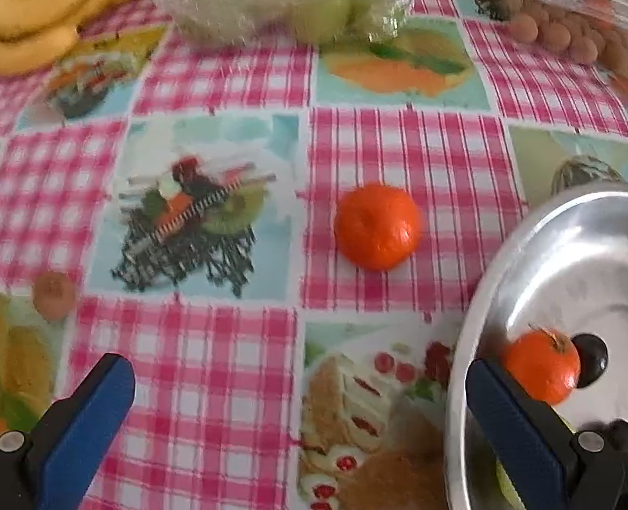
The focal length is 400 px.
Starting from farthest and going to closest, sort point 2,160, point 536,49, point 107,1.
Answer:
1. point 107,1
2. point 536,49
3. point 2,160

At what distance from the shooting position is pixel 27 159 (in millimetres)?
231

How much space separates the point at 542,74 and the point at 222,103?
0.774ft

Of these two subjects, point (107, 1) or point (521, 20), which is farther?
point (107, 1)

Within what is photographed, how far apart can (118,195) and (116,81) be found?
0.363 feet

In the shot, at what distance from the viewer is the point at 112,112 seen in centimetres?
24.0

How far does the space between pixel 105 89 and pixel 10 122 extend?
101 millimetres

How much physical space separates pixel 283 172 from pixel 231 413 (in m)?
0.129

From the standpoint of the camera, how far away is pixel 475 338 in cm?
14.4

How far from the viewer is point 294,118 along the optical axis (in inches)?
8.95

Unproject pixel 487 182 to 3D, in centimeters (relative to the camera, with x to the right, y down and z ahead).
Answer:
(9.9, -4.1, 20.6)

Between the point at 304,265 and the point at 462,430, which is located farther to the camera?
the point at 304,265

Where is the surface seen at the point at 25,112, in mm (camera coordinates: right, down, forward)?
(-242, -119, 251)

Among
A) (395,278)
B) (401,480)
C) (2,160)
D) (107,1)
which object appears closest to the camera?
(401,480)

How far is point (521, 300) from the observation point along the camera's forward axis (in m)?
0.175

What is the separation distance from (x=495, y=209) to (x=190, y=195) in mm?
169

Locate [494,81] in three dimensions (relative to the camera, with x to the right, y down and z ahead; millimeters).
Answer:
(126, -118, 233)

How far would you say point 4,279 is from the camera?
0.642ft

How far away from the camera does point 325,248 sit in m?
0.196

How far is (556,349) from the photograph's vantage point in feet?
0.456

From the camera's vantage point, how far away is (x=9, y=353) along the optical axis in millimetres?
178

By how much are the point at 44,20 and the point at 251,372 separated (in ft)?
1.124

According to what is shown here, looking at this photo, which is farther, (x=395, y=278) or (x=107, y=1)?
(x=107, y=1)
